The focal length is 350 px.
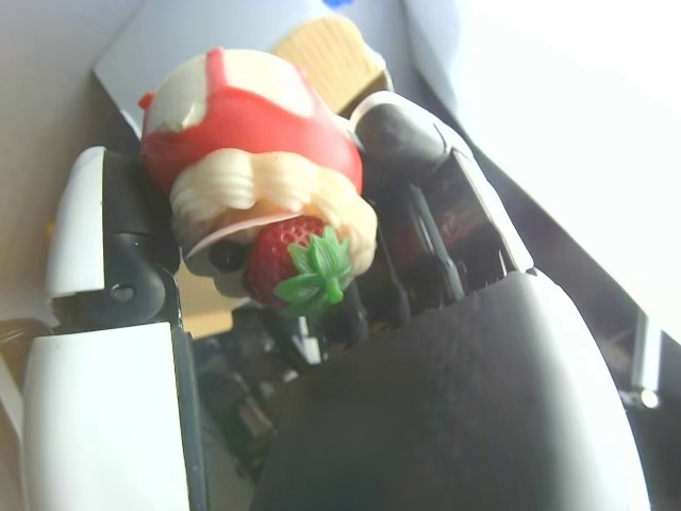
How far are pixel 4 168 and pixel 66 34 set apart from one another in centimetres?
11.8

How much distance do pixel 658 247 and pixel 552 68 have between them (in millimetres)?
224

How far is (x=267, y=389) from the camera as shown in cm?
233.6

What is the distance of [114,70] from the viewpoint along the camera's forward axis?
0.24 m

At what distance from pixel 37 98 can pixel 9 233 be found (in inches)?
5.54

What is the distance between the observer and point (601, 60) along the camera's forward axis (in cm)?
26.9

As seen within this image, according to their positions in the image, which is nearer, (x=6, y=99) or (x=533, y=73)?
(x=6, y=99)

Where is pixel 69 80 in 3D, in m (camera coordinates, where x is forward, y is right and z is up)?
(0.244, -0.210, 0.137)

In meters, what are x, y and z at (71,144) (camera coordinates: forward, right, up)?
(0.281, -0.239, 0.105)

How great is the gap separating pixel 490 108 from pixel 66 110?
41.3 cm

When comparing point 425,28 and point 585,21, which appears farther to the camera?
point 425,28

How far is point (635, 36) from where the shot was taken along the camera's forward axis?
0.24 m

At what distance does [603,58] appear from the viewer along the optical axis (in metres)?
0.27

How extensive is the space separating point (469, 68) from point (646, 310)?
0.38 m

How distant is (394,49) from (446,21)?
9.7 cm

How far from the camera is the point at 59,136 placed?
10.61 inches

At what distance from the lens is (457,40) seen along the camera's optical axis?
37.0cm

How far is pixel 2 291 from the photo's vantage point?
34.8cm

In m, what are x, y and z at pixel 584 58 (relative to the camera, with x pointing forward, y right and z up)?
(0.278, 0.177, 0.172)

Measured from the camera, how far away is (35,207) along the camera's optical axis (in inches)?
11.92

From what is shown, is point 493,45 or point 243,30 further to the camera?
point 493,45

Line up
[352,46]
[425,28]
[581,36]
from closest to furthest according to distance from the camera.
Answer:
1. [352,46]
2. [581,36]
3. [425,28]

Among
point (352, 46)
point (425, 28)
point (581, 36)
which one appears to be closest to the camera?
point (352, 46)
